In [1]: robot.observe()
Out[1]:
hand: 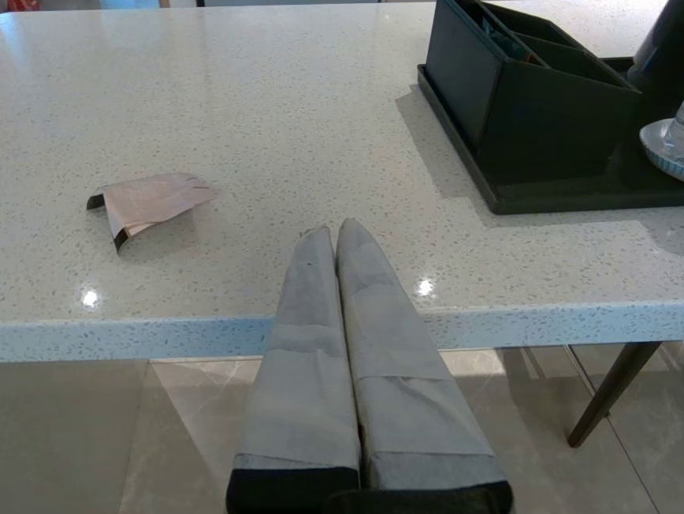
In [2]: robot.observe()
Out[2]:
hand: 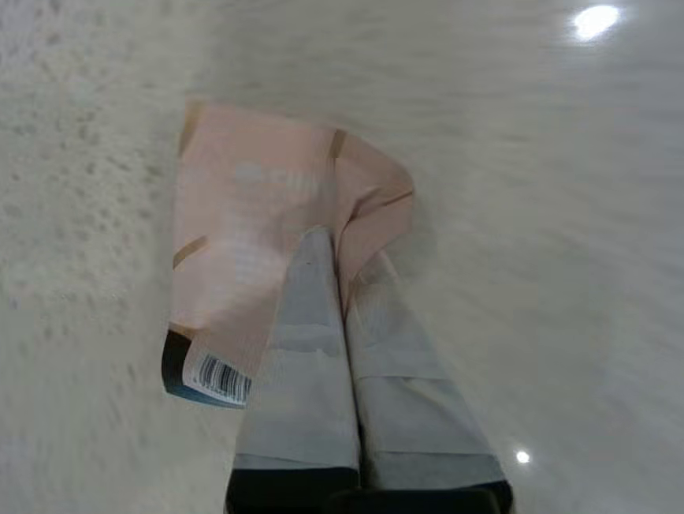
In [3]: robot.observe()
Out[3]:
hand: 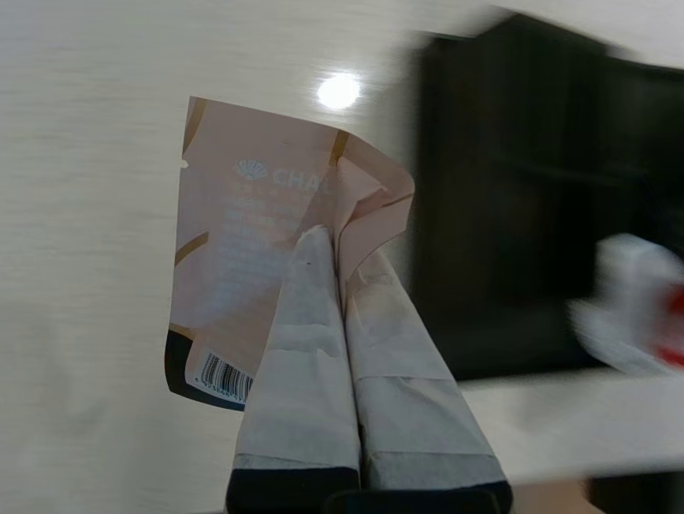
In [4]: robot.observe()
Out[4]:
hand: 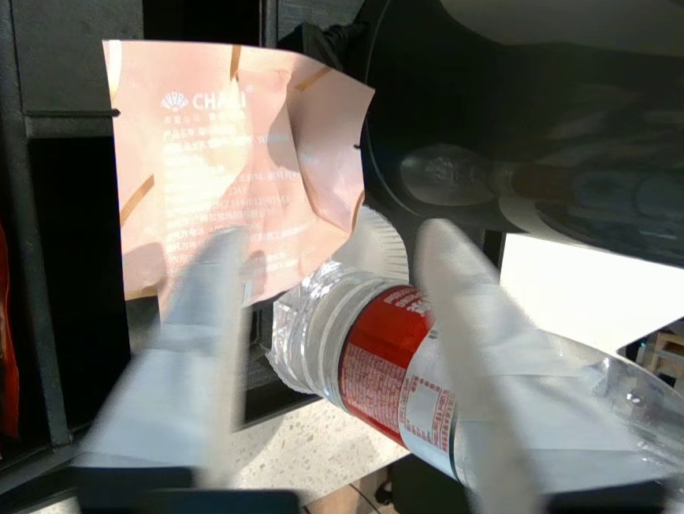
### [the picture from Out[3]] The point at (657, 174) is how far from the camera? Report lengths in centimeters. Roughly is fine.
43 cm

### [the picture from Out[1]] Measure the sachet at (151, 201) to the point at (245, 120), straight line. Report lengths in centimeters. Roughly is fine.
17 cm

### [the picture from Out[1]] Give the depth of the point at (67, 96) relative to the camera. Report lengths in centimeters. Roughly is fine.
50 cm

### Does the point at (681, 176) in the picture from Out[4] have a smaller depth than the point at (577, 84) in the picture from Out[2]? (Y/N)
N

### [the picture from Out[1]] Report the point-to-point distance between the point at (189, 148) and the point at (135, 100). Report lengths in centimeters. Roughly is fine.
12 cm

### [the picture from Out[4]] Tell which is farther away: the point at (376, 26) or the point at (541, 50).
the point at (376, 26)

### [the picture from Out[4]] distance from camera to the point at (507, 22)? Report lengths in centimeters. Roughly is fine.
21 cm

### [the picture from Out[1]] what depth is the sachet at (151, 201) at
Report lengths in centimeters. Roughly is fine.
35 cm

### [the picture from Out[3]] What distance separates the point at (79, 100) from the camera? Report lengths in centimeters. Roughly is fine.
29 cm

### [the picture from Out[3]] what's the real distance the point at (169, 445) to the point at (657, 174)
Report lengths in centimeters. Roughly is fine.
42 cm

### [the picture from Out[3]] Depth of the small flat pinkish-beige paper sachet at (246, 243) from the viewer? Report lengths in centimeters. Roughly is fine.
13 cm

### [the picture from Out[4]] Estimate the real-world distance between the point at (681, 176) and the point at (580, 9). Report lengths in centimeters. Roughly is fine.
7 cm

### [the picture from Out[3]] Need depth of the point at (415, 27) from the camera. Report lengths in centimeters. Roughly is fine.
37 cm

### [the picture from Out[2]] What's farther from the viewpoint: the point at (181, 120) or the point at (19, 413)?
the point at (19, 413)

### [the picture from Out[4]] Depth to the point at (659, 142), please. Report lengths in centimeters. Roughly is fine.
18 cm

